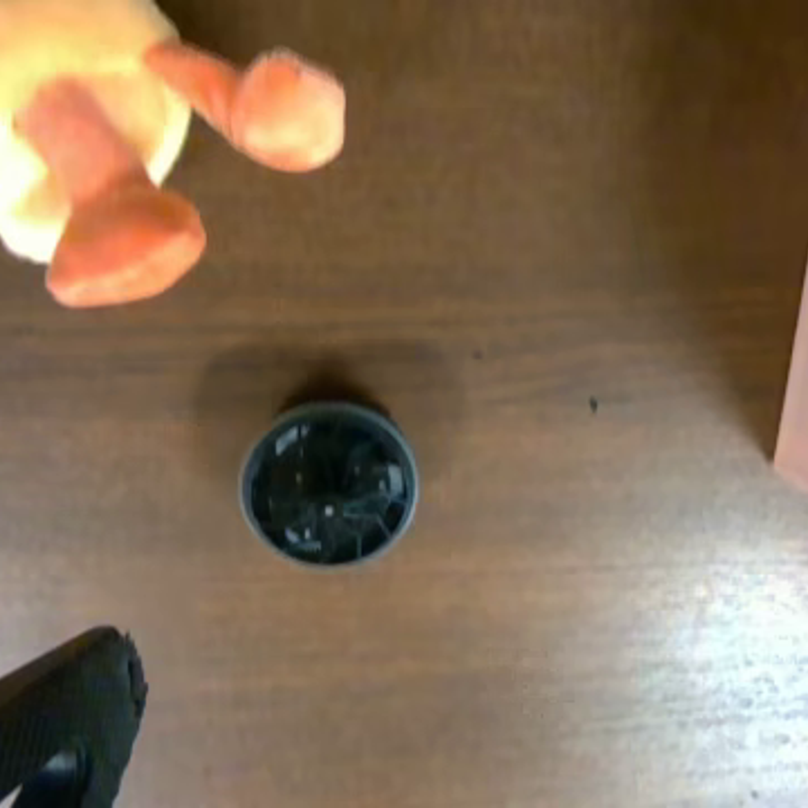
My fingers need to get to the yellow plush duck. Left or right, up or down, forward or back, by how much each in cm? Number only. Count right and down and forward as positive.
=> (-9, -6, 9)
